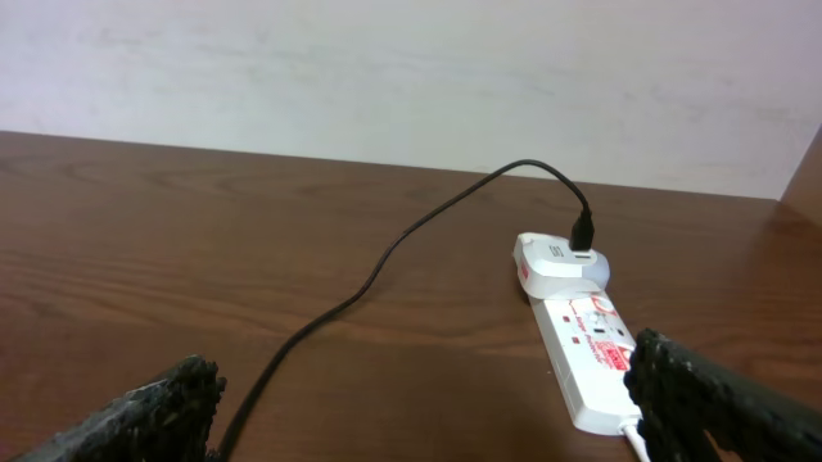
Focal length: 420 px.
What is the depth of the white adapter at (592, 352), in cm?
31.1
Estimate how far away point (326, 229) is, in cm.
45.6
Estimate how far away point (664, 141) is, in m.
0.592
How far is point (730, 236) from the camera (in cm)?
51.7
